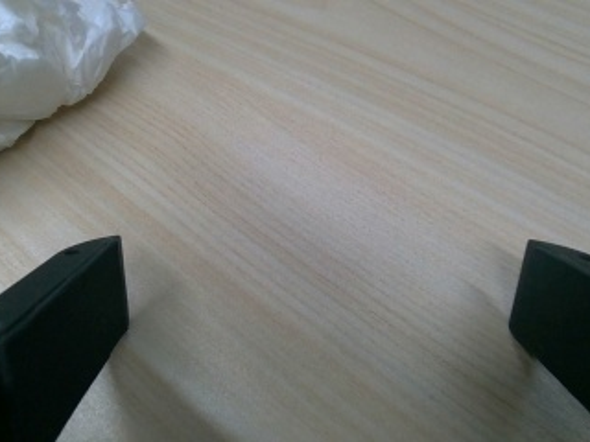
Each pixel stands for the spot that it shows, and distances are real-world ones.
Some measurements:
distance from the spot at pixel x=260, y=104 to the spot at pixel x=270, y=159: 0.02 meters.
less depth (the spot at pixel x=323, y=183 vs the spot at pixel x=179, y=46): The spot at pixel x=323, y=183.
the spot at pixel x=456, y=232 depth: 0.11 meters.
